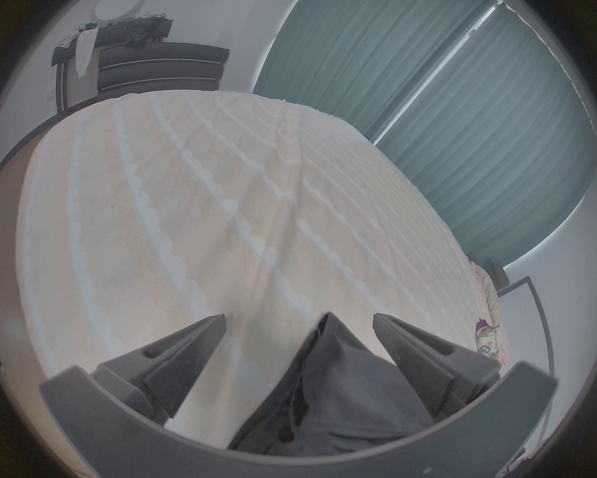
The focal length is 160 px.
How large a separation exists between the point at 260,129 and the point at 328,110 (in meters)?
1.463

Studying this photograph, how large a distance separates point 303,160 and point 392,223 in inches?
10.16

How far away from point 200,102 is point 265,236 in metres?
0.368

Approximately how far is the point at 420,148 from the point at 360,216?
136.2 cm

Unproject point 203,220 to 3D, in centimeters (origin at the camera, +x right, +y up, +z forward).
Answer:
(-9.4, 1.8, 14.5)

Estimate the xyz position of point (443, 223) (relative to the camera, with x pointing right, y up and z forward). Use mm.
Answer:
(976, 106, 856)

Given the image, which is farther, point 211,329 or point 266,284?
point 266,284

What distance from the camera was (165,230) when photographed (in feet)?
0.396

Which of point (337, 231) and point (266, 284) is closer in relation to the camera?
point (266, 284)

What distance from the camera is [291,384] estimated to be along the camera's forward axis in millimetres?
104

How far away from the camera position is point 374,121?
1.138 m

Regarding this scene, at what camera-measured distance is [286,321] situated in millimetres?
135

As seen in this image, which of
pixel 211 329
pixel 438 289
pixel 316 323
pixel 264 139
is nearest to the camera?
pixel 211 329

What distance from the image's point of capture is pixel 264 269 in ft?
0.476

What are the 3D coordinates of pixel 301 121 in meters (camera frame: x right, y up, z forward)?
(0.010, 0.386, 0.461)

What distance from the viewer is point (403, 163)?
117.5cm

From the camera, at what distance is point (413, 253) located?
13.31 inches

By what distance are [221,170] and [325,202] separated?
16.5 cm

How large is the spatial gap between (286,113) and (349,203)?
392mm

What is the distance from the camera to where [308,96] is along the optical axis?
1.313 metres

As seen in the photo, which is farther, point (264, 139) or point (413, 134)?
point (413, 134)

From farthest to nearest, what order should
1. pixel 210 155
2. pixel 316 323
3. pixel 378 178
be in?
pixel 378 178
pixel 210 155
pixel 316 323

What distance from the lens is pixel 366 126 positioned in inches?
46.93
